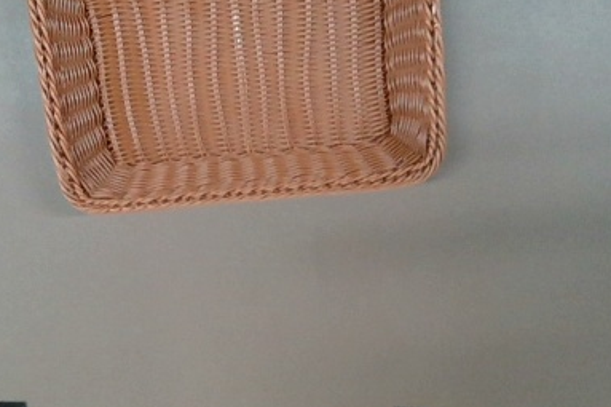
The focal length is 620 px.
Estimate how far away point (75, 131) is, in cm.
56.6
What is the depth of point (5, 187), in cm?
61.6
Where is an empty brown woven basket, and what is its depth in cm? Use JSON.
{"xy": [236, 189], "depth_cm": 56.1}
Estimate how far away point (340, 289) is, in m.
0.631
